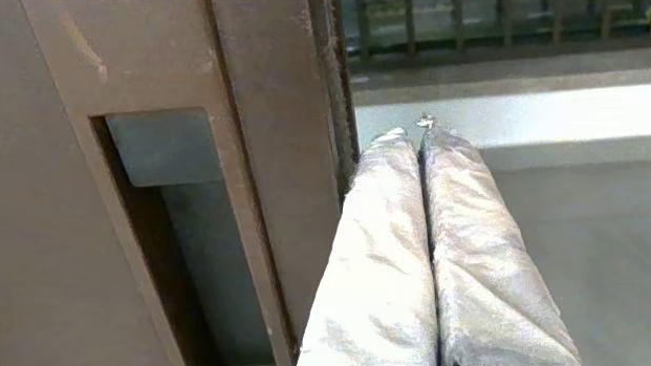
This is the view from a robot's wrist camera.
spatial distance the surface at (610, 325) to the surface at (453, 101): 2 ft
spatial distance the surface at (361, 39) to the surface at (547, 183): 2 ft
spatial distance the surface at (613, 285) to the surface at (477, 63): 2 ft
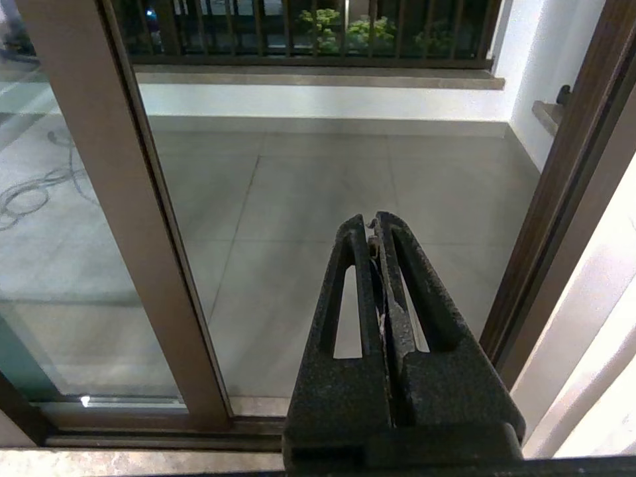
spatial distance the surface at (601, 355) to the stile @ (105, 199): 3 ft
spatial distance the surface at (127, 209) to the surface at (112, 446): 2 ft
spatial distance the surface at (102, 50) to the surface at (609, 149): 2 ft
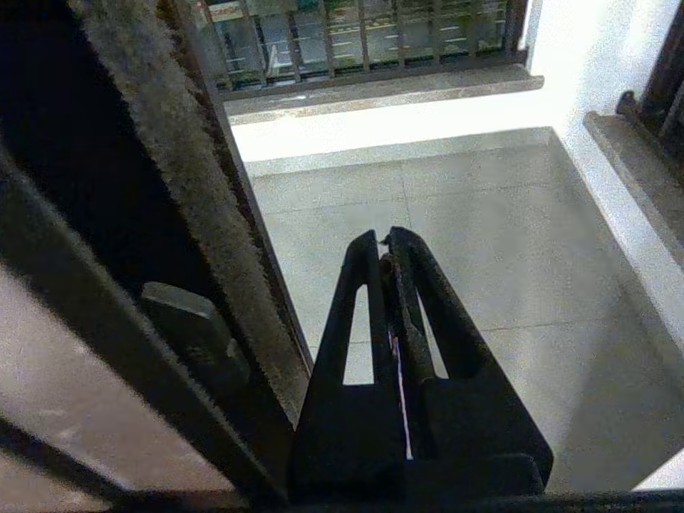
spatial distance the balcony floor @ (472, 235) to the surface at (641, 438): 2 ft
spatial distance the surface at (515, 193) to the surface at (327, 143): 2 ft
spatial distance the surface at (546, 277) to the surface at (356, 129): 3 ft
